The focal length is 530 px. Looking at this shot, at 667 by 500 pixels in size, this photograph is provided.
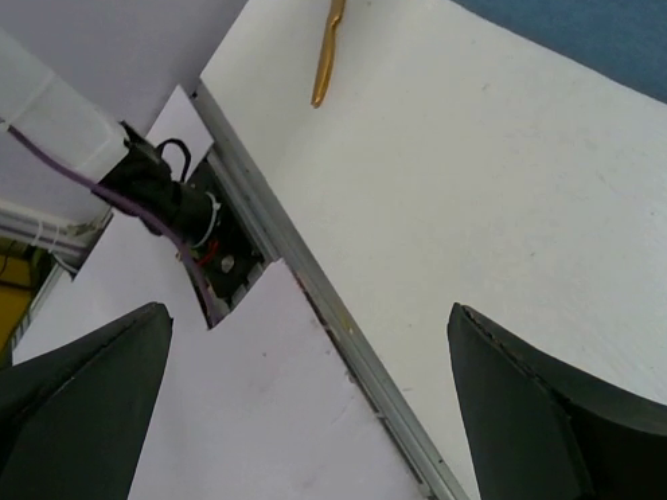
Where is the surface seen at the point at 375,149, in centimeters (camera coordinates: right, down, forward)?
(3.8, -8.9, 47.1)

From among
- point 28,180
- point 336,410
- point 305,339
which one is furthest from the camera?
point 28,180

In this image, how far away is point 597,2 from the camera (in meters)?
0.358

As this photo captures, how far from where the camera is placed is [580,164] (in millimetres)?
336

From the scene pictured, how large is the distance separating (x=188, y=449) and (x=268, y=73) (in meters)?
0.437

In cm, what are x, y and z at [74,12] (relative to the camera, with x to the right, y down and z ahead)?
(-34.3, -31.5, 69.4)

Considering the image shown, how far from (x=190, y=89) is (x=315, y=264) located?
46.8cm

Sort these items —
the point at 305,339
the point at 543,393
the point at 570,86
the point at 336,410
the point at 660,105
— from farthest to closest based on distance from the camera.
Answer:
the point at 305,339 → the point at 336,410 → the point at 570,86 → the point at 660,105 → the point at 543,393

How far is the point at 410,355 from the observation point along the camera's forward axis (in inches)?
15.09

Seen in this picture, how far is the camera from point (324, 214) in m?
0.494

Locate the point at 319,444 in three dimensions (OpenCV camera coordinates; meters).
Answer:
(-0.011, 0.154, 0.414)

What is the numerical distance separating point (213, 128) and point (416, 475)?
20.24 inches

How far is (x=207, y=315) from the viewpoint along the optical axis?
0.574 metres

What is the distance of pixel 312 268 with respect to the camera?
48.3cm

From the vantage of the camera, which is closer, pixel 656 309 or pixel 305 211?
pixel 656 309

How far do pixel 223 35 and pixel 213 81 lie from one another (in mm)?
102

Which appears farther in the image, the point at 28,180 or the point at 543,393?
the point at 28,180

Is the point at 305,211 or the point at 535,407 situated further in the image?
the point at 305,211

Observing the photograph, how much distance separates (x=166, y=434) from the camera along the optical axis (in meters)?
0.562

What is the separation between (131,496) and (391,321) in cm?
38.6

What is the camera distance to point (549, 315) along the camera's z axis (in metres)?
0.323

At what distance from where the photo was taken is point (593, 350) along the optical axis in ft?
0.983
